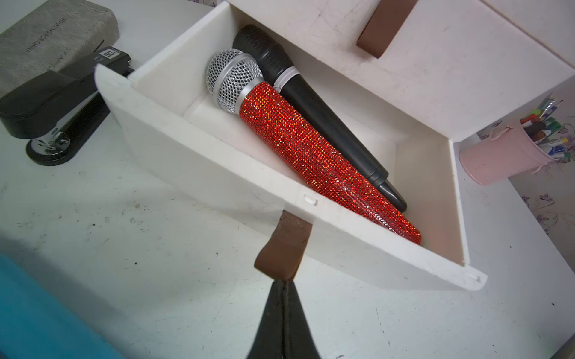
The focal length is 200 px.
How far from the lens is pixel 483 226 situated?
401mm

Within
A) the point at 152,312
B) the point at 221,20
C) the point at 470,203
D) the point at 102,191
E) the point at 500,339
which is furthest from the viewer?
the point at 470,203

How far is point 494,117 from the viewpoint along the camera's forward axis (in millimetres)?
160

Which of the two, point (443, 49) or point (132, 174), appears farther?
point (132, 174)

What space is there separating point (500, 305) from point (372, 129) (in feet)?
1.188

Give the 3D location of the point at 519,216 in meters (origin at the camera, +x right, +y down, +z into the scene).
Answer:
(0.540, 0.086, 0.462)

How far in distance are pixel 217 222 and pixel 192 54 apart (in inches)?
6.36

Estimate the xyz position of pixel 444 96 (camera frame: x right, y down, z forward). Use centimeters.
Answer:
(12.5, -5.9, 15.7)

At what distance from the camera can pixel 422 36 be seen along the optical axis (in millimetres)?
134

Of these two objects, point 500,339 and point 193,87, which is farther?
point 500,339

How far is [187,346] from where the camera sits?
183mm

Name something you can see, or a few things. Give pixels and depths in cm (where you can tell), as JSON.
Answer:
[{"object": "matte black microphone", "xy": [326, 124], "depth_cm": 19.0}, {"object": "white plastic drawer", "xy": [218, 174]}]

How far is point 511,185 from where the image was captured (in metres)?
0.514

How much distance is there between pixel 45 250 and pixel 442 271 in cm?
30.5

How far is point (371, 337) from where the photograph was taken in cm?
24.0

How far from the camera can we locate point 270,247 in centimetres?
9.3

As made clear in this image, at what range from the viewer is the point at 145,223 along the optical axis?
0.213 m

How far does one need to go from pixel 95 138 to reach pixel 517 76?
388 mm
